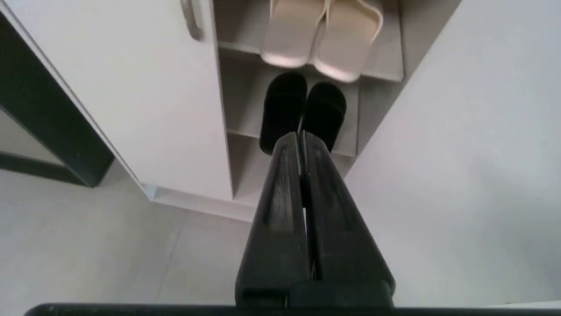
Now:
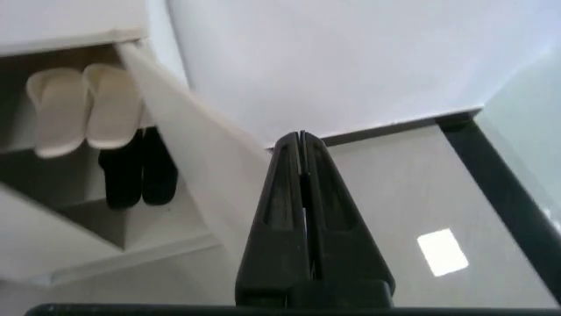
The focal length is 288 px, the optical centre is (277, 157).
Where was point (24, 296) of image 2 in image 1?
[132, 199]
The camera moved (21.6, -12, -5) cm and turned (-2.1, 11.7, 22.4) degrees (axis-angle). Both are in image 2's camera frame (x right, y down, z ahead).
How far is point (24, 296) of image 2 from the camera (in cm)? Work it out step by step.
Match in image 1: (132, 199)
Lens distortion: small
With the camera's turn undone = (132, 199) rotated by (2.1, -11.7, -22.4) degrees = (82, 264)
Shift in x = 82 − 24 = 58 px
Pixels from centre = 82 − 277 = -195 px
Depth = (focal length × move right − pixels from centre × move ahead) / shift = (288 × 21.6 − (-195) × (-5)) / 58 = (6220.8 − 975) / 58 = 5245.8 / 58 = 90.4 cm
